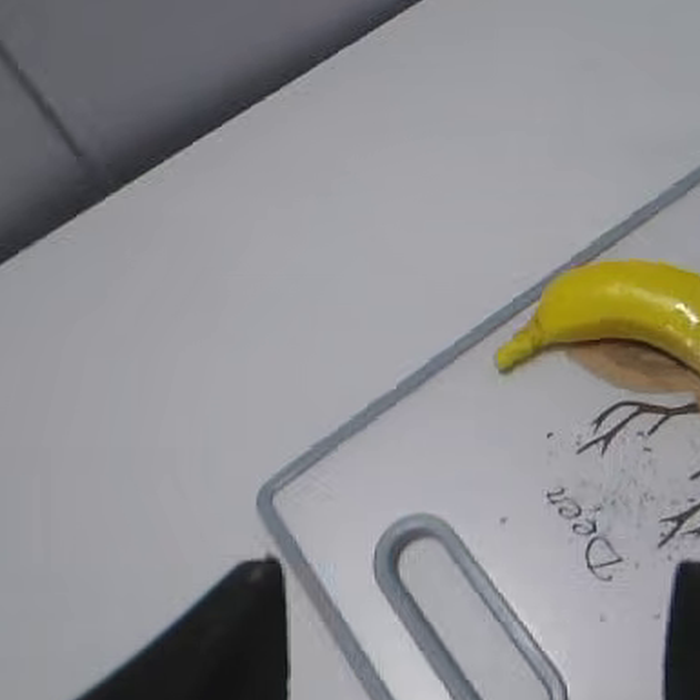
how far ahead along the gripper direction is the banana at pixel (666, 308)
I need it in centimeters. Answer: 27.8 cm.
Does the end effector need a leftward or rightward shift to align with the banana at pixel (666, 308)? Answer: Right.
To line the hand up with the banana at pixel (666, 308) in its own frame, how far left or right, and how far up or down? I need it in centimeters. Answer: Right 8.6 cm; down 3.0 cm.
